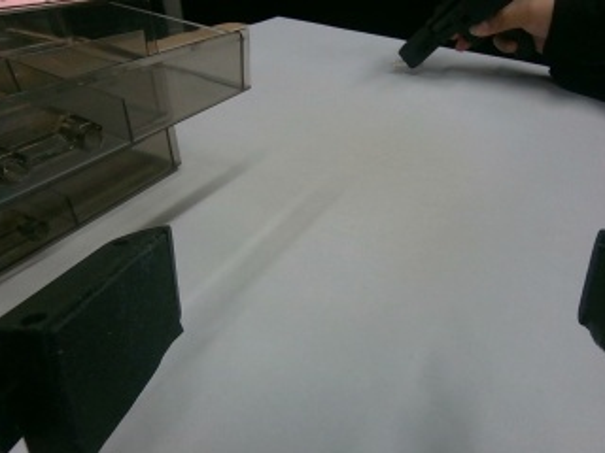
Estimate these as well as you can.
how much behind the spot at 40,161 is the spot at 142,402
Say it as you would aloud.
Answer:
Twenty-four millimetres.
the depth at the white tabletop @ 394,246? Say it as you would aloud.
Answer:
Two hundred twenty-eight millimetres.
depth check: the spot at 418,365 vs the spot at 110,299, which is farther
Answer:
The spot at 418,365.
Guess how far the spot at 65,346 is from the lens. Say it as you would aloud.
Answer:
Sixty-three millimetres.
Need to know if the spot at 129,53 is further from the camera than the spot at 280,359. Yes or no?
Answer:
Yes.
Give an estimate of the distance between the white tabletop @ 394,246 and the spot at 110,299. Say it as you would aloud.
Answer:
One hundred seventy-seven millimetres.
